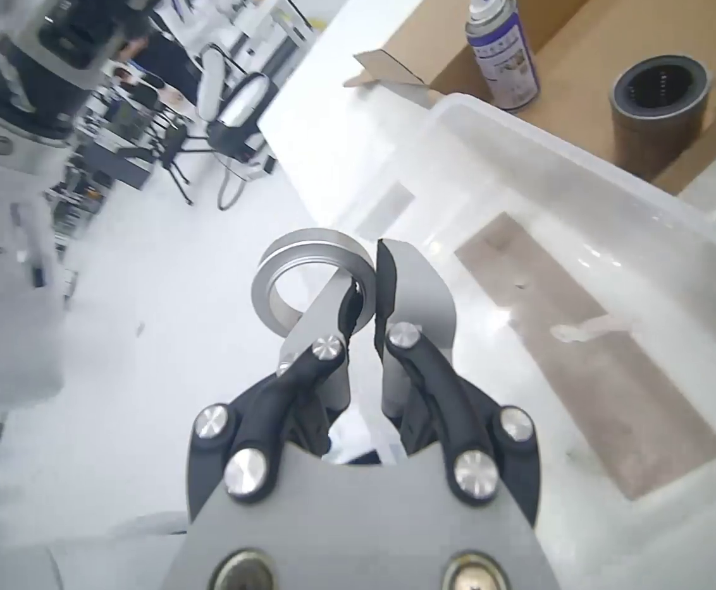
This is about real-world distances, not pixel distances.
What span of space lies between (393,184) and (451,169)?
0.061 metres

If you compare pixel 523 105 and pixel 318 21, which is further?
pixel 318 21

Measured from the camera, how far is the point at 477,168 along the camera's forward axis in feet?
0.938

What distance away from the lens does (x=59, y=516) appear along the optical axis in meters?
2.597

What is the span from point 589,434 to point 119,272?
13.846 feet

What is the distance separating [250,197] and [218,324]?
978mm

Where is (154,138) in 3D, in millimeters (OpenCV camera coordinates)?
(-2276, -1746, 3216)

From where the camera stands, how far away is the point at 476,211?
282mm

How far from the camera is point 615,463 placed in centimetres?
17.9

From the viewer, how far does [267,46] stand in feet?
9.738

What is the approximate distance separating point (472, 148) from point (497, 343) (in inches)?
6.64

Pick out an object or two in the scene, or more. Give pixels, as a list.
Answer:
- metal ring (317, 244)

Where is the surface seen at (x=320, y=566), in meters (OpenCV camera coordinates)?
(-0.006, 0.044, 0.051)

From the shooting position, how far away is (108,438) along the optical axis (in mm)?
2445

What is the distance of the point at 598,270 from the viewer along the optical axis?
20.8cm

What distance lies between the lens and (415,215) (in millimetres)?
282

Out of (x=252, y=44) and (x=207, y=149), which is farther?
(x=252, y=44)

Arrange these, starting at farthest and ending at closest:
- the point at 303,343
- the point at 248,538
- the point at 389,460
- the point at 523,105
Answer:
the point at 523,105 > the point at 389,460 > the point at 303,343 > the point at 248,538
